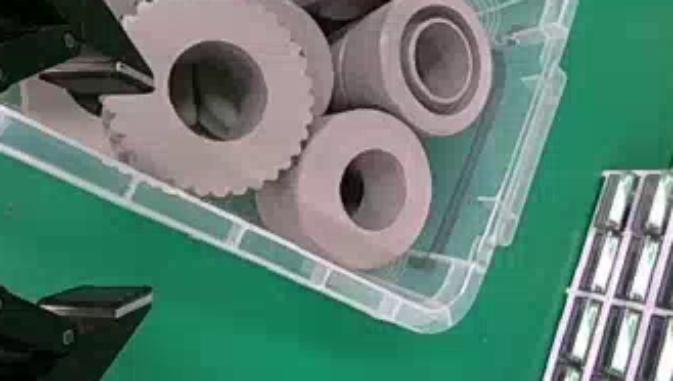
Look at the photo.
> Distance of the spot at <107, 228> from camera < 100 mm?
no
> Tell me the distance from the viewpoint to the spot at <129, 109>. Tell me briefly.
About 205 mm from the camera.
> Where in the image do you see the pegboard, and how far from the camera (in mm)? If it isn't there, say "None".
None
